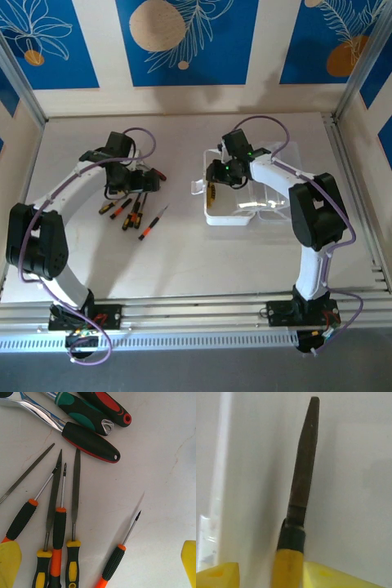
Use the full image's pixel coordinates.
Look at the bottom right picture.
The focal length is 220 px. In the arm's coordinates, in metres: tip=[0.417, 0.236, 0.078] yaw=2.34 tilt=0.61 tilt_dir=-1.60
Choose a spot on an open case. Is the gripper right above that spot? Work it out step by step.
Open case: at (223, 443)
Going straight down, the gripper lands at: (276, 569)
Gap right in the image ≈ -0.015 m
Gap up in the image ≈ 0.054 m
Image right, in the arm's axes = (cos(yaw), sin(yaw)) = (cos(2.34), sin(2.34)) = (-0.696, 0.718)
Image up, in the arm's axes = (-sin(yaw), cos(yaw)) = (-0.718, -0.696)
Move = gap right × image right + gap up × image up = -0.015 × (-0.696, 0.718) + 0.054 × (-0.718, -0.696) = (-0.028, -0.048) m
New position = tip + move = (0.417, 0.236) + (-0.028, -0.048) = (0.389, 0.188) m
Distance to move = √((-0.028)² + (-0.048)²) = 0.056 m
Lined up (within 0.02 m)? 0.056 ≥ 0.02, so no
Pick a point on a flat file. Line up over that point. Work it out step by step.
Flat file: at (305, 460)
Going straight down, the gripper lands at: (276, 569)
Gap right in the image ≈ 0.008 m
Gap up in the image ≈ 0.050 m
Image right, in the arm's axes = (cos(yaw), sin(yaw)) = (cos(2.34), sin(2.34)) = (-0.696, 0.718)
Image up, in the arm's axes = (-sin(yaw), cos(yaw)) = (-0.718, -0.696)
Move = gap right × image right + gap up × image up = 0.008 × (-0.696, 0.718) + 0.050 × (-0.718, -0.696) = (-0.041, -0.029) m
New position = tip + move = (0.417, 0.236) + (-0.041, -0.029) = (0.376, 0.207) m
Distance to move = √((-0.041)² + (-0.029)²) = 0.050 m
Lined up already (within 0.02 m)? 0.050 ≥ 0.02, so no
